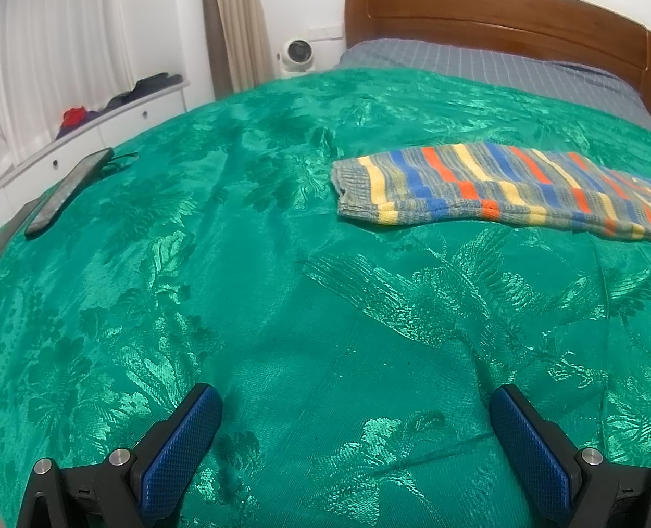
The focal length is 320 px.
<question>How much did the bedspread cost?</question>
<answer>Can't tell from the photo</answer>
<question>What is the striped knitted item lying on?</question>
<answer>A green bedspread</answer>
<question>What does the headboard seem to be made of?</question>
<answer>Brown wood</answer>
<question>what is distance of the spot at (463,63) to the camera
Tell me briefly.</question>
<answer>The camera is 40.0 inches from the spot at (463,63).</answer>
<question>Estimate how far the striped sweater at (489,191) lies from the green bedspread at (265,315) in the physical scene. Tell me briefly.</question>
<answer>Just about 5.5 inches.</answer>
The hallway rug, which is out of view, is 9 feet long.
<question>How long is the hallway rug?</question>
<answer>The hallway rug is 9 feet long.</answer>
